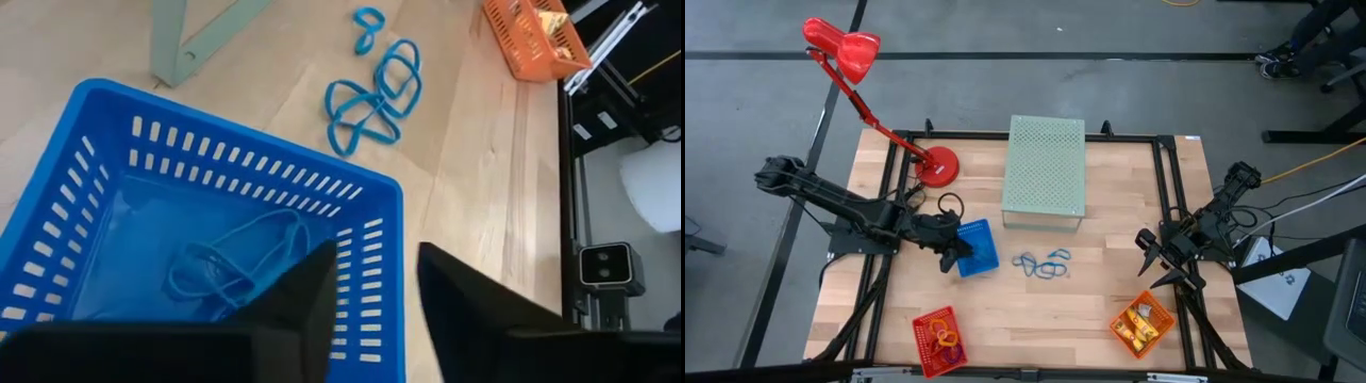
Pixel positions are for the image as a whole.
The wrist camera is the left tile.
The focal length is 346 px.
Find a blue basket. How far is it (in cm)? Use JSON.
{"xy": [139, 222], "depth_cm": 17.6}
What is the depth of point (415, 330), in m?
0.250
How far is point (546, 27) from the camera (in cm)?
45.5
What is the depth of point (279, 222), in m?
0.216
